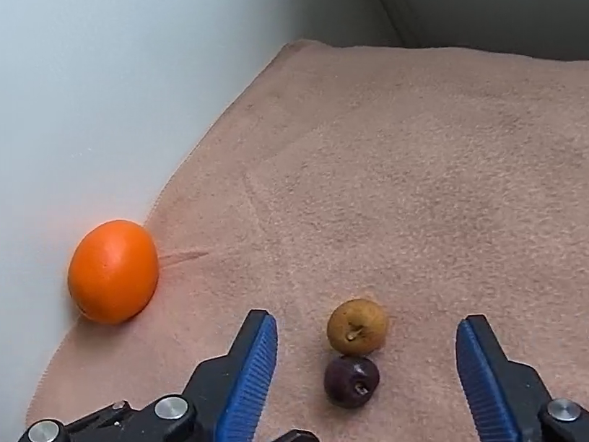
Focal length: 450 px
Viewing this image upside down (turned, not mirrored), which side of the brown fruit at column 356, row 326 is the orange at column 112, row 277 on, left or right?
Right.
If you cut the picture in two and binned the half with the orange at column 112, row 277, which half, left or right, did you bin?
Left.
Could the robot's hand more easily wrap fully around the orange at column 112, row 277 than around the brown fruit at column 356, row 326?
No.
